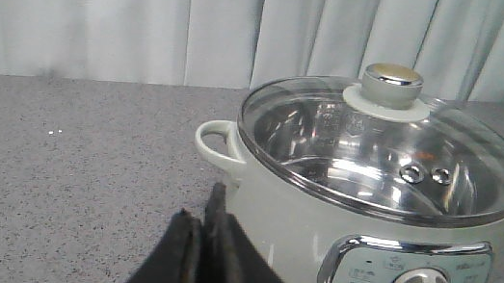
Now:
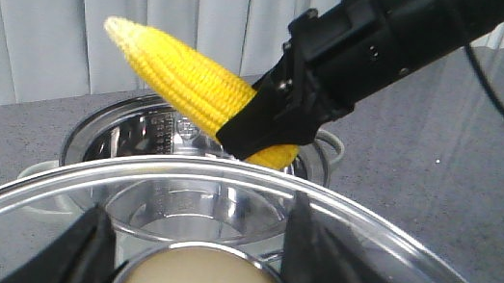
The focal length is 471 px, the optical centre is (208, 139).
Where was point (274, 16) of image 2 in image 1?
[454, 38]
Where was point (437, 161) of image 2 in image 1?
out of view
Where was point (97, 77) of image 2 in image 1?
[260, 73]
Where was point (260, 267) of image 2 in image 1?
moved
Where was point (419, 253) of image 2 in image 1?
out of view
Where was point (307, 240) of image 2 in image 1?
on the gripper
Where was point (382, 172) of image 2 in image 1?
out of view
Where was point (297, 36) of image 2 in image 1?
moved
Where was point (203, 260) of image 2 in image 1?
moved
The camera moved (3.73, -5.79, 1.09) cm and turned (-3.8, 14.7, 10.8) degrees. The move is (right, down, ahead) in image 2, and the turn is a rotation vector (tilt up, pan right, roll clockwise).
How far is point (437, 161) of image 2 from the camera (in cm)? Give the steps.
Match in image 1: out of view, so can't triangulate
Depth by eye ≈ 68.9 cm
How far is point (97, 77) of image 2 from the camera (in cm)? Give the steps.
Match in image 1: (260, 73)
Lens distortion: small
With the camera's turn undone = (260, 73) rotated by (3.8, -14.7, -10.8) degrees = (122, 43)
Shift in y = 43 - 77 = -34 px
Pixels from centre = 43 - 139 = -96 px
Depth = (focal length × move down - pixels from centre × move ahead) / shift = (471 × (-5.79) - (-96) × 1.09) / (-34) = (-2727.09 - (-104.64)) / (-34) = -2622.45 / (-34) = 77.1 cm
